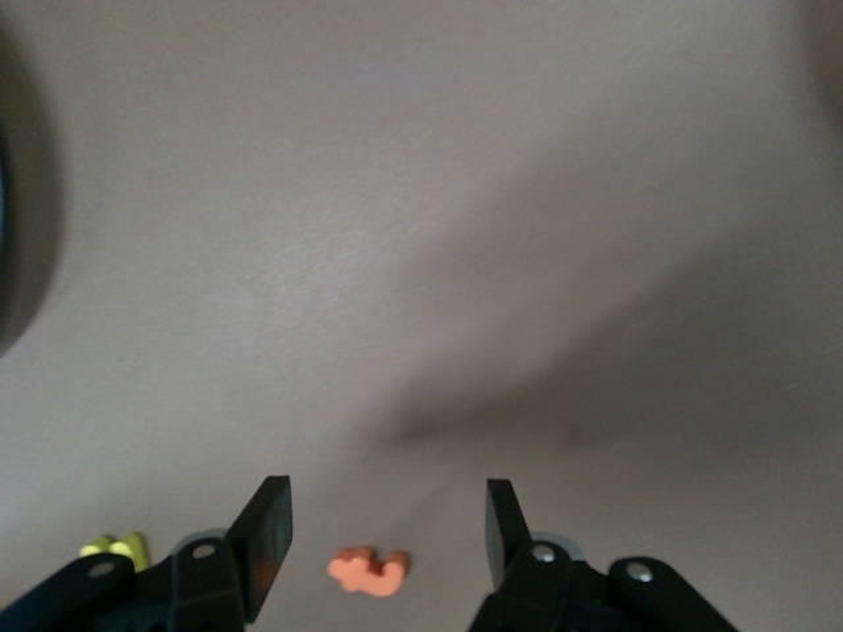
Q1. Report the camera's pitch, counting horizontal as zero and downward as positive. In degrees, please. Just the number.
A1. 80

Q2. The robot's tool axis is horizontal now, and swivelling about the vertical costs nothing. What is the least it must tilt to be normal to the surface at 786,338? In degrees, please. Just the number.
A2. 90

